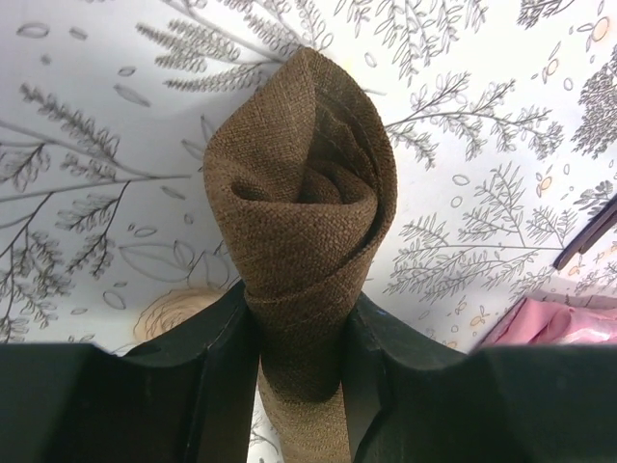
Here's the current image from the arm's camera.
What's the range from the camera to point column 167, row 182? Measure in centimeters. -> 11.7
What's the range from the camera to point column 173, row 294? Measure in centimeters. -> 13.9
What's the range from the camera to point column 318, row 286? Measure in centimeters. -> 10.1
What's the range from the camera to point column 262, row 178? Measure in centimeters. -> 10.6
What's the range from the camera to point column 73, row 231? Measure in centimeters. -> 11.3
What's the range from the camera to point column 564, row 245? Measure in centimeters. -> 24.2
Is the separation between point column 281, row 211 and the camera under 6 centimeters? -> No
